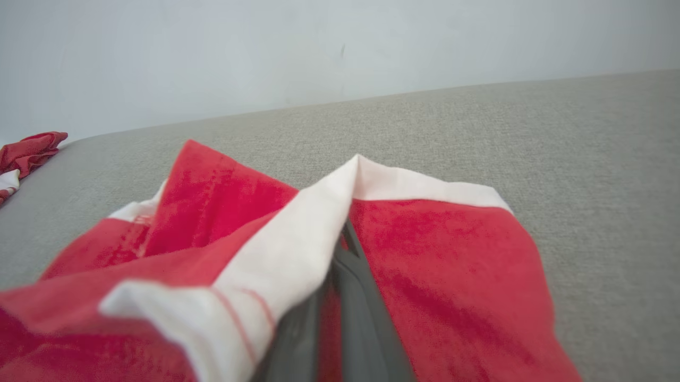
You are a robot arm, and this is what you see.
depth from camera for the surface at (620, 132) 15.6 centimeters.
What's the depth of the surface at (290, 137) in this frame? 23.8 centimeters.
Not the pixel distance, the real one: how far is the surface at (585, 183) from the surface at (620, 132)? 6.2 centimeters.
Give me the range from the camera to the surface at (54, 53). 49.6 centimeters.
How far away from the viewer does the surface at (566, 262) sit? 11.0 centimeters.
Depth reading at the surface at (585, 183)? 13.4 centimeters.
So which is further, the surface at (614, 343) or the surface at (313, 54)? The surface at (313, 54).
